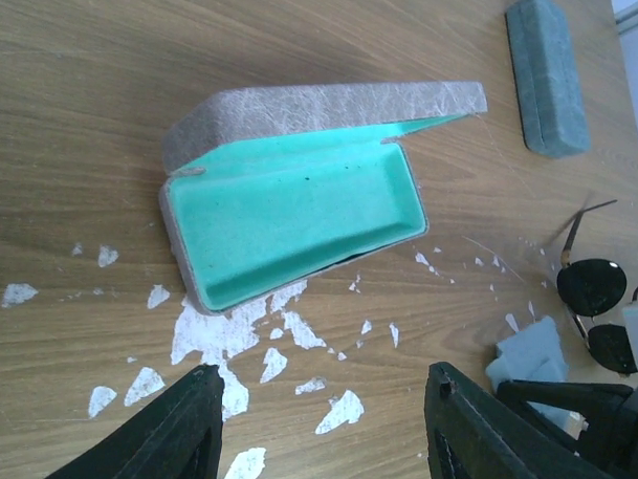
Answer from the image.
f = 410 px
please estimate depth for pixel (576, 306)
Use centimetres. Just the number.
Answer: 38.7
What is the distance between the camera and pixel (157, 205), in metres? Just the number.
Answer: 0.192
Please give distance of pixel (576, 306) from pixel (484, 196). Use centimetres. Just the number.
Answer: 15.1
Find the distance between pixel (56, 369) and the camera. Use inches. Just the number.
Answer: 6.2
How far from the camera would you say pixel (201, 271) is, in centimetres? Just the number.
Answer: 19.6
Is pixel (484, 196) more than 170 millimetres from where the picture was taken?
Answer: yes
